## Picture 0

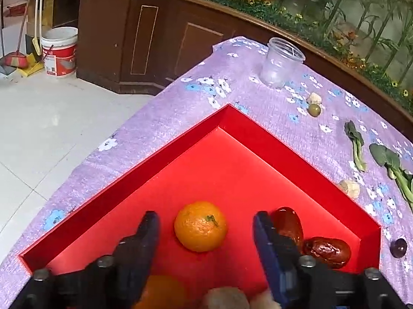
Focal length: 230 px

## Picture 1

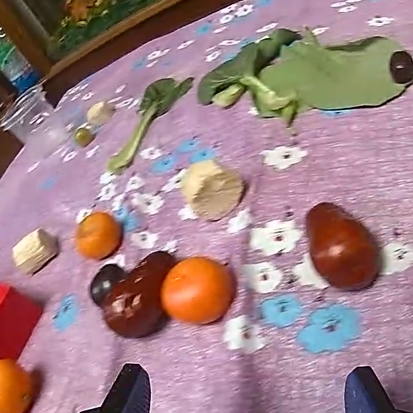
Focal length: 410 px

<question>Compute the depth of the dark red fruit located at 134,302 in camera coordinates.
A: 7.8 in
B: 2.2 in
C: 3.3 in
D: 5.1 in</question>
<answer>A</answer>
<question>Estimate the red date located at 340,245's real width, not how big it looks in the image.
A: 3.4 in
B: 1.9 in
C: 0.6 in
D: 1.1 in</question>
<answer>D</answer>
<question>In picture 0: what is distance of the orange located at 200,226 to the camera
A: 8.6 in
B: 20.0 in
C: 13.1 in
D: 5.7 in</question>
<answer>D</answer>
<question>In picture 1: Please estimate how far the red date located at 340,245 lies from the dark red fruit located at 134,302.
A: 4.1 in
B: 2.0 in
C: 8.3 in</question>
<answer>A</answer>
